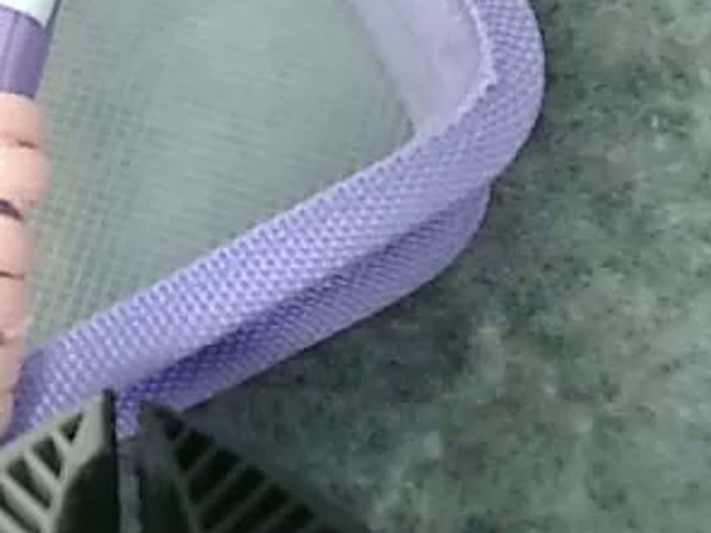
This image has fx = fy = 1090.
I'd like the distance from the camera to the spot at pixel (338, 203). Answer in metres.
About 0.142 metres.
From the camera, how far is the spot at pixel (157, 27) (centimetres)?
Its depth is about 16.6 centimetres.
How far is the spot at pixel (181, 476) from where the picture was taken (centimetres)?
11.3 centimetres or so.
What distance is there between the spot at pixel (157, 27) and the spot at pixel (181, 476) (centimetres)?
Best guess: 8.0 centimetres.
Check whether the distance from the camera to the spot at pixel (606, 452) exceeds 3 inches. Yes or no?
yes
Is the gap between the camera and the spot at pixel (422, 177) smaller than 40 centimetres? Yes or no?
yes
